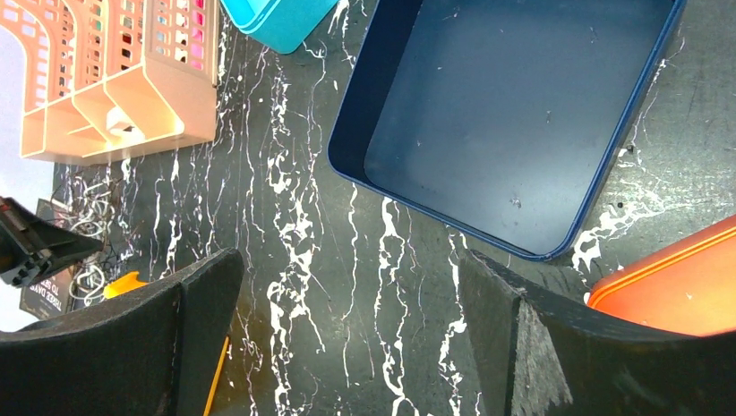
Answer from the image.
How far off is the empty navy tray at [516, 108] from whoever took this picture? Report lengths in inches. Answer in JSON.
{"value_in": 11}
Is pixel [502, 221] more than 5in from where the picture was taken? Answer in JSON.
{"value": true}
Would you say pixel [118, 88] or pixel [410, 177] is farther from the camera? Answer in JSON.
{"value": "pixel [118, 88]"}
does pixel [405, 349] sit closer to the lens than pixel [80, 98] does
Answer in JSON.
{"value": true}
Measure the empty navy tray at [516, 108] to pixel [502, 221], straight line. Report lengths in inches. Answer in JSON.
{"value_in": 3}
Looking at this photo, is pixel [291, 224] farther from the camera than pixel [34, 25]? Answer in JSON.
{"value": false}
